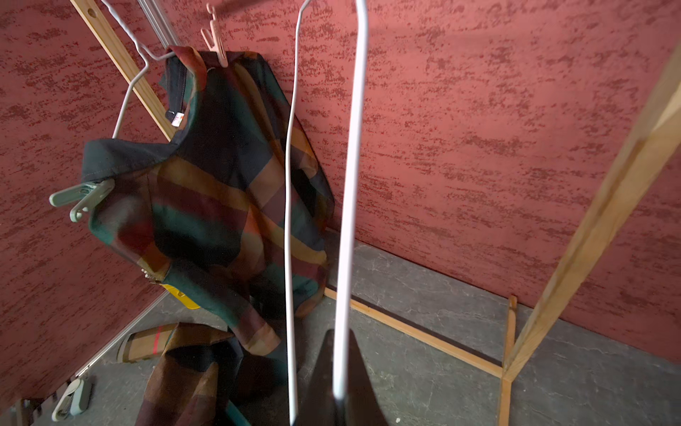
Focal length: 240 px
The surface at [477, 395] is 0 cm above the floor.
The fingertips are 41 cm off the floor.
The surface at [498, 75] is 40 cm above the floor.
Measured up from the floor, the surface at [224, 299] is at 22 cm.
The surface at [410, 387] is 0 cm above the floor.
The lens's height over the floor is 51 cm.
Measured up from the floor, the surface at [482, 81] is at 39 cm.
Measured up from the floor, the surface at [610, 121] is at 36 cm.
